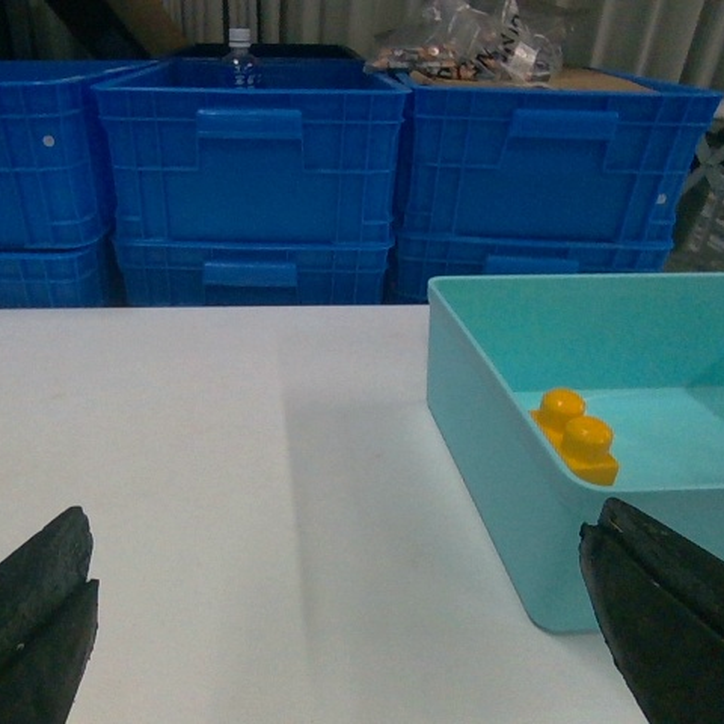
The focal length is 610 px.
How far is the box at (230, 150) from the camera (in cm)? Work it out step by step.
Physical span: about 28.8 cm
Opposite edges: (111, 148), (396, 153)
Span in pixels = sqrt((396 - 111)^2 + (153 - 148)^2) = 285 px
Depth = focal length * physical span / span in pixels = 610 * 28.8 / 285 = 61.6 cm
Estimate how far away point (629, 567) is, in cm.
9.0
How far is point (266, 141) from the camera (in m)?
0.606
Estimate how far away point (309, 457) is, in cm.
42.3
